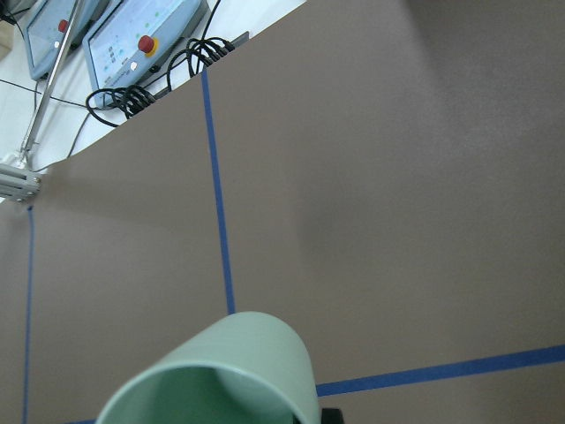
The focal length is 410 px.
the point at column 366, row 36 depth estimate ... 409 millimetres.
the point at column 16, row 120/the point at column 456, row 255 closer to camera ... The point at column 456, row 255.
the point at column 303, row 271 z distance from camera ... 393 millimetres.
